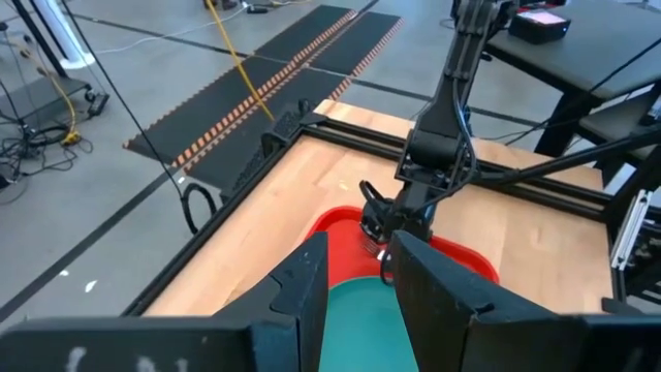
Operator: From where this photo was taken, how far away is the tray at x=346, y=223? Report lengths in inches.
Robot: Approx. 27.3 in.
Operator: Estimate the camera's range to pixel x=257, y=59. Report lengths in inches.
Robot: Approx. 118.1 in.
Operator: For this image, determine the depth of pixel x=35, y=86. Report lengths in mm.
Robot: Approx. 2499 mm.
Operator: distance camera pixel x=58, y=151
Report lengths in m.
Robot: Approx. 2.175 m.
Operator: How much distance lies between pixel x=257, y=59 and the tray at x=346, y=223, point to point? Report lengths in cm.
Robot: Approx. 271.2 cm.
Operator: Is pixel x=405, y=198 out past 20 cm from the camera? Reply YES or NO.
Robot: YES.
